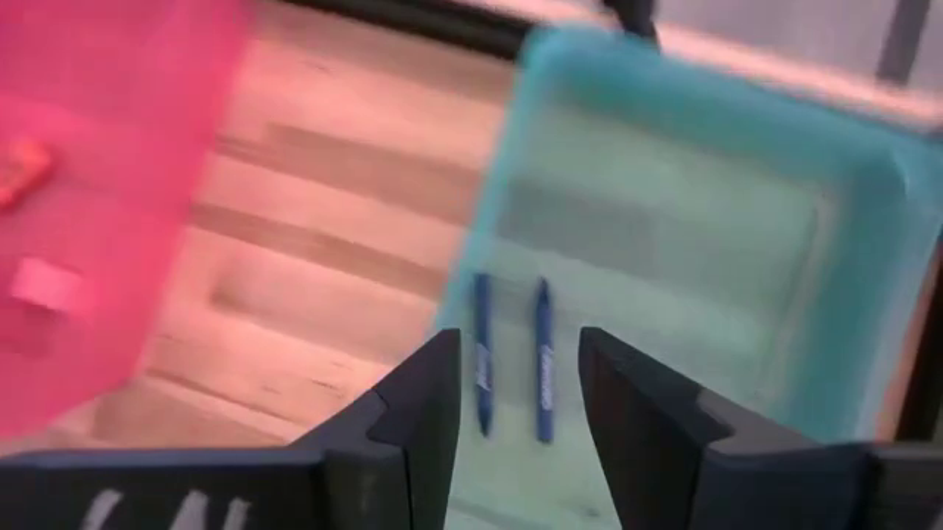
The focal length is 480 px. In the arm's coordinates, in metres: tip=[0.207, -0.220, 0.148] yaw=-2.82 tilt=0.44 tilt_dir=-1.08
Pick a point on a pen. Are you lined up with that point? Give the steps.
Pen: at (545, 317)
Going straight down, the gripper lands at: (523, 319)
Gap right in the picture ≈ 0.013 m
Gap up in the picture ≈ 0.001 m
Picture right, in the arm's axes = (cos(yaw), sin(yaw)) = (cos(-2.82), sin(-2.82)) = (-0.949, -0.316)
Picture up, in the arm's axes = (-sin(yaw), cos(yaw)) = (0.316, -0.949)
Move = gap right * picture right + gap up * picture up = 0.013 * (-0.949, -0.316) + 0.001 * (0.316, -0.949) = (-0.012, -0.005) m
Target = tip + move = (0.207, -0.220) + (-0.012, -0.005) = (0.195, -0.225) m
Length of the move = sqrt((-0.012)^2 + (-0.005)^2) = 0.013 m
Lined up (within 0.02 m)? 0.013 < 0.02, so yes
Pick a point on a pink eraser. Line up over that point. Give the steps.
Pink eraser: at (47, 284)
Going straight down, the gripper lands at: (523, 319)
Gap right in the picture ≈ -0.272 m
Gap up in the picture ≈ 0.019 m
Picture right, in the arm's axes = (cos(yaw), sin(yaw)) = (cos(-2.82), sin(-2.82)) = (-0.949, -0.316)
Picture up, in the arm's axes = (-sin(yaw), cos(yaw)) = (0.316, -0.949)
Move = gap right * picture right + gap up * picture up = -0.272 * (-0.949, -0.316) + 0.019 * (0.316, -0.949) = (0.264, 0.068) m
Target = tip + move = (0.207, -0.220) + (0.264, 0.068) = (0.471, -0.152) m
Length of the move = sqrt(0.264^2 + 0.068^2) = 0.273 m
Lined up already (within 0.02 m)? 0.273 >= 0.02, so no
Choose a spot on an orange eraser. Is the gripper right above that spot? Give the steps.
Orange eraser: at (24, 156)
Going straight down, the gripper lands at: (523, 319)
Gap right in the picture ≈ -0.295 m
Gap up in the picture ≈ 0.095 m
Picture right, in the arm's axes = (cos(yaw), sin(yaw)) = (cos(-2.82), sin(-2.82)) = (-0.949, -0.316)
Picture up, in the arm's axes = (-sin(yaw), cos(yaw)) = (0.316, -0.949)
Move = gap right * picture right + gap up * picture up = -0.295 * (-0.949, -0.316) + 0.095 * (0.316, -0.949) = (0.310, 0.003) m
Target = tip + move = (0.207, -0.220) + (0.310, 0.003) = (0.517, -0.217) m
Length of the move = sqrt(0.310^2 + 0.003^2) = 0.310 m
Lined up (within 0.02 m)? 0.310 >= 0.02, so no
